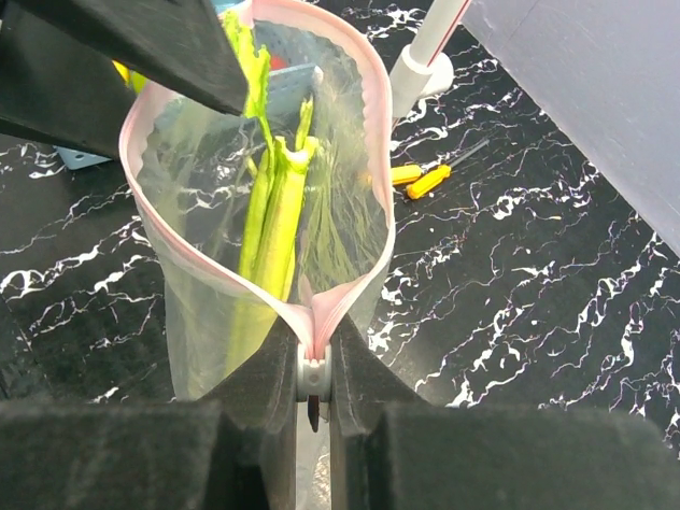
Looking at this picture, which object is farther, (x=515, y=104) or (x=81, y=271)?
(x=515, y=104)

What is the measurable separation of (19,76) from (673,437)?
2.161 feet

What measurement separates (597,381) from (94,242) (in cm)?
55.4

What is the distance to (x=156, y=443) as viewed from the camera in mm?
31

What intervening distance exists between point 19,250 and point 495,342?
489 mm

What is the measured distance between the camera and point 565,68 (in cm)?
64.5

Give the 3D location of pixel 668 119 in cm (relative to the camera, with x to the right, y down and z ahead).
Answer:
(40.0, -16.5, 58.1)

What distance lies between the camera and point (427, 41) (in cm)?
38.1

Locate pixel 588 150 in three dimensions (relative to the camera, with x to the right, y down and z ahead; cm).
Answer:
(34.9, -14.8, 66.9)

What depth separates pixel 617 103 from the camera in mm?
616

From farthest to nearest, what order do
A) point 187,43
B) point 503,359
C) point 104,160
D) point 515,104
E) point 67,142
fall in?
point 515,104, point 503,359, point 104,160, point 67,142, point 187,43

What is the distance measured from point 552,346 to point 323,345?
1.585 feet

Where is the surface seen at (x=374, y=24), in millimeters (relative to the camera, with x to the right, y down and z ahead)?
(50, -332, 674)

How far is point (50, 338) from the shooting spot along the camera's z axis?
400mm

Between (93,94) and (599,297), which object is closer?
(93,94)

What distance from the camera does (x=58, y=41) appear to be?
19.7 centimetres

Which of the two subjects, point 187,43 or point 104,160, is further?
point 104,160

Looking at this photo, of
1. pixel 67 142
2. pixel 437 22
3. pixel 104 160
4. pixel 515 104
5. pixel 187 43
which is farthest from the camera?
pixel 515 104

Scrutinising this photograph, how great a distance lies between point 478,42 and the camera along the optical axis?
715mm

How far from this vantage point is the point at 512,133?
652 millimetres

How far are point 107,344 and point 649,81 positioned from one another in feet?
2.21

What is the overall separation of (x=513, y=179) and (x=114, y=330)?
1.659 feet

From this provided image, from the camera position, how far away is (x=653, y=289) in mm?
600
